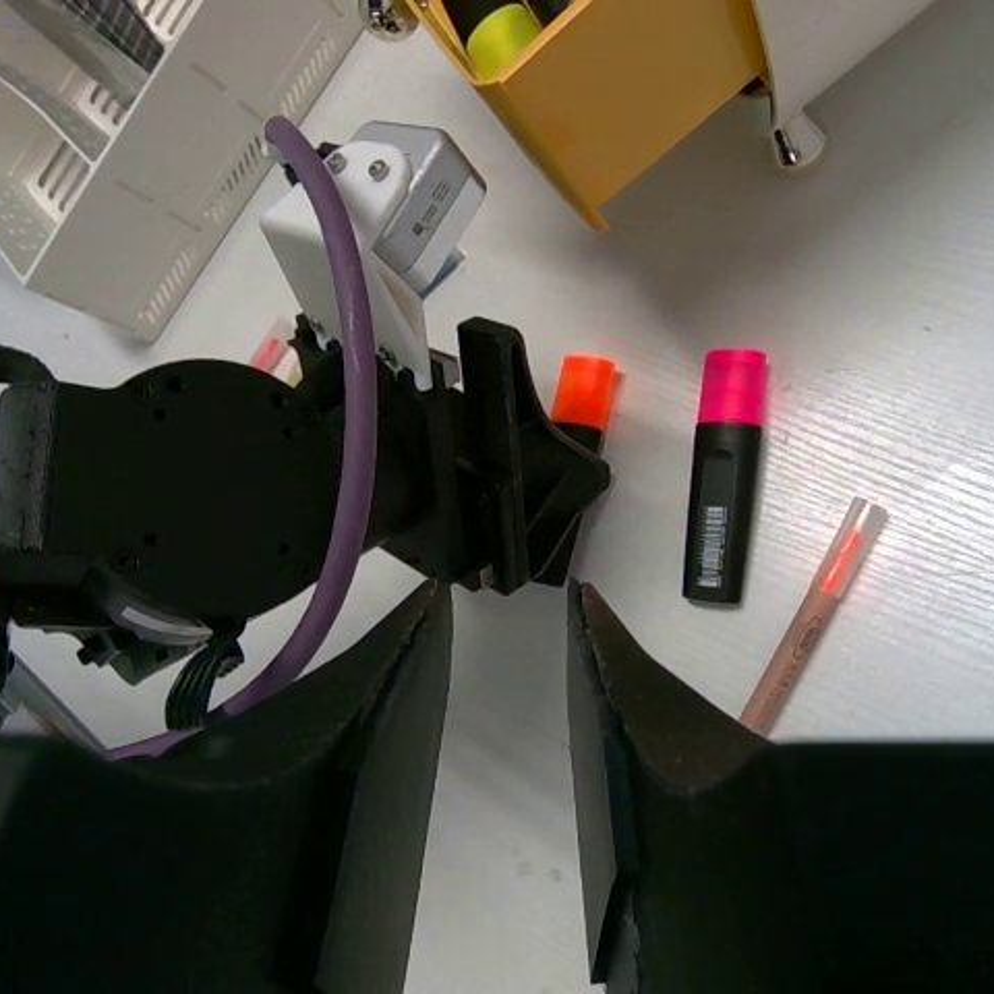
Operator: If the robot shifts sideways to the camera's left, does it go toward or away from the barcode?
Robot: Away from.
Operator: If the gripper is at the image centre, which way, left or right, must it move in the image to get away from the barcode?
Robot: Left.
